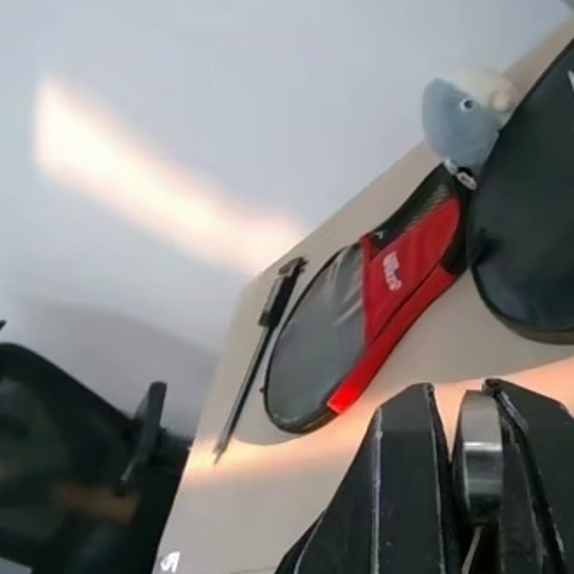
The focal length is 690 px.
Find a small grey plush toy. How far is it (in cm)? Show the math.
Position in the image: (468, 106)
Edges: (440, 156), (484, 70)
Size in the image = sqrt((484 - 440)^2 + (156 - 70)^2) = 97 px
True size ≈ 6.5 cm
Depth = focal length * true size / size in the image = 690 * 6.5 / 97 = 46.2 cm
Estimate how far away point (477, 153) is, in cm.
47.5
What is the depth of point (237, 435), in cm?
73.7
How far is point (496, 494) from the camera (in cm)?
6.9
